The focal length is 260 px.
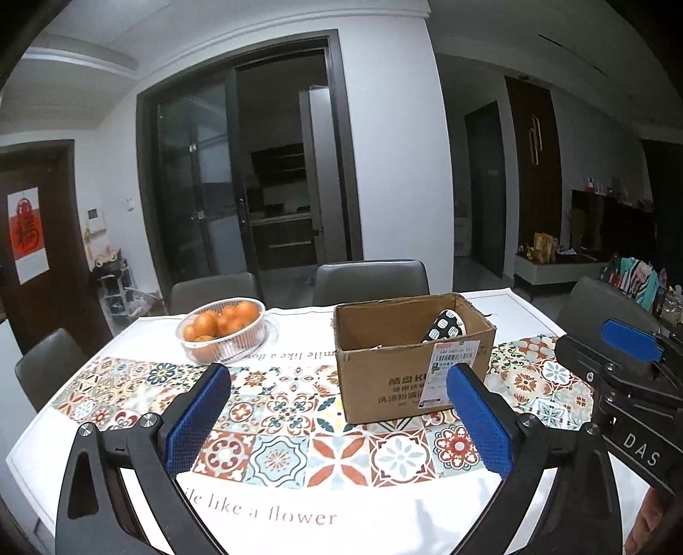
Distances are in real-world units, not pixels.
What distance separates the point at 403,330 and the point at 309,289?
2.40m

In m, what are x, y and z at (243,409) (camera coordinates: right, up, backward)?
(-0.176, -0.219, -0.427)

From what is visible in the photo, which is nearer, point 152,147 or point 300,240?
point 152,147

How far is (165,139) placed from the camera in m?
1.39

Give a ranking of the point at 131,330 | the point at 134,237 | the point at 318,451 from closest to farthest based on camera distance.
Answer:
the point at 318,451 < the point at 131,330 < the point at 134,237

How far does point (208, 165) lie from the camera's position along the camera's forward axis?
4.845ft

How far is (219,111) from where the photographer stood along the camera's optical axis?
52.43 inches

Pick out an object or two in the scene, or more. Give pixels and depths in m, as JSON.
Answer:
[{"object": "open cardboard box", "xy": [410, 367], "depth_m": 0.333}]

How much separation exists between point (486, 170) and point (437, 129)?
189.1 cm

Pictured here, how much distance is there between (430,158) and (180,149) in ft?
5.52

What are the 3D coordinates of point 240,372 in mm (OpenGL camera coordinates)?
(-215, -182, -531)

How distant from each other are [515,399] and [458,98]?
385.8cm

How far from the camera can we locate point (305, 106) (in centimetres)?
145.3

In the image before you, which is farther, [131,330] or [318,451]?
[131,330]

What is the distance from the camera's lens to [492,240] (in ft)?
9.17

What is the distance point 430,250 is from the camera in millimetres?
1542

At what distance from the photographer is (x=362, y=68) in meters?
1.13

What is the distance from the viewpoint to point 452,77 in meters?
2.25
